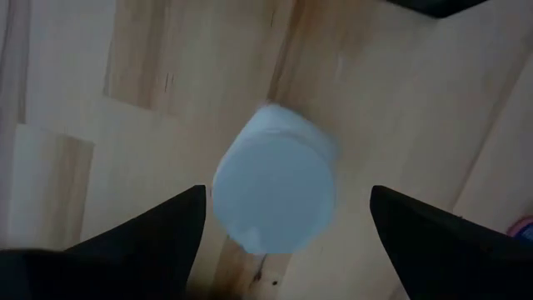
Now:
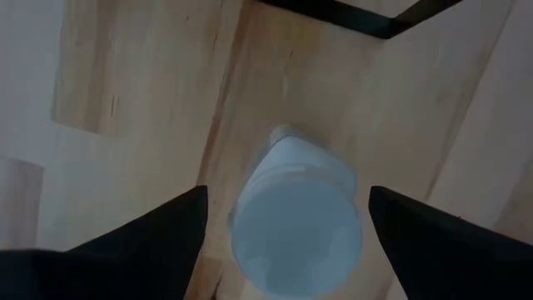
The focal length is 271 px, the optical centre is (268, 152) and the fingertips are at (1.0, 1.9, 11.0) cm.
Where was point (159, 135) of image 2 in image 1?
[212, 113]
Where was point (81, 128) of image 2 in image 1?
[133, 103]
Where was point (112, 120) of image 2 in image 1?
[166, 96]
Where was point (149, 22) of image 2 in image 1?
out of view
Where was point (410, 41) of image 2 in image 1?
[465, 23]
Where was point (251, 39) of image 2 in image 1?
[309, 15]
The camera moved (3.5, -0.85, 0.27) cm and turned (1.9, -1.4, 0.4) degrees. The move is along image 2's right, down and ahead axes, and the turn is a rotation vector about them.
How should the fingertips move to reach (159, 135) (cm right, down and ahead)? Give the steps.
In image 1: (212, 113)
Lens distortion: small
Corrected for the turn = (212, 113) rotated by (-1.9, 1.4, -0.4) degrees = (219, 123)
Disparity in x = 219 - 159 = 60 px
Pixels from centre = 219 - 268 = -49 px
Depth = (focal length * move right - pixels from centre * move ahead) / disparity = (271 * 3.5 - (-49) * 0.27) / 60 = (948.5 - (-13.23)) / 60 = 961.73 / 60 = 16.0 cm
Right of the camera = (x - centre x) * depth / focal length = (159 - 268) * 16.0 / 271 = -6.4 cm
Down from the camera = (y - centre y) * depth / focal length = (135 - 152) * 16.0 / 271 = -1.0 cm
From the fingertips = (right, down, depth) - fingertips = (-6.4, -1.0, 16.0) - (1.0, 1.9, 11.0) = (-7.4, -2.9, 5.0) cm
Between the fingers? no
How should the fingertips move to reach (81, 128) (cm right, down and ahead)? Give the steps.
In image 1: (133, 103)
Lens distortion: small
Corrected for the turn = (133, 103) rotated by (-1.9, 1.4, -0.4) degrees = (142, 114)
Disparity in x = 142 - 81 = 61 px
Pixels from centre = 142 - 268 = -126 px
Depth = (focal length * move right - pixels from centre * move ahead) / disparity = (271 * 3.5 - (-126) * 0.27) / 61 = (948.5 - (-34.02)) / 61 = 982.52 / 61 = 16.1 cm
Right of the camera ~ -11.3 cm
Down from the camera ~ -1.4 cm
From the fingertips = (right, down, depth) - fingertips = (-11.3, -1.4, 16.1) - (1.0, 1.9, 11.0) = (-12.3, -3.3, 5.1) cm
Between the fingers? no
